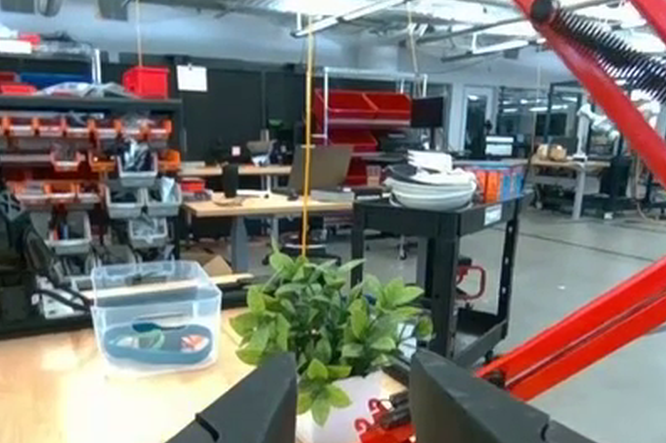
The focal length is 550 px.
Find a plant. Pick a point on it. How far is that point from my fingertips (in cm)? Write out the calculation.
Where the fingertips would meet: pixel (351, 372), depth: about 10.9 cm
Plant: pixel (341, 329), depth: about 39.5 cm
Ahead = object depth - fingertip depth = 39.5 - 10.9 = 28.6 cm
Right of the fingertips: about 2.0 cm
Down from the fingertips: about 1.8 cm
Distance = sqrt(ahead^2 + right^2 + down^2) = sqrt(28.6^2 + 2.0^2 + 1.8^2) = 28.7 cm
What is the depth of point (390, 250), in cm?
380.3
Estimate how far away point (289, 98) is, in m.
4.67
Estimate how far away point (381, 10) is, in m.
4.94
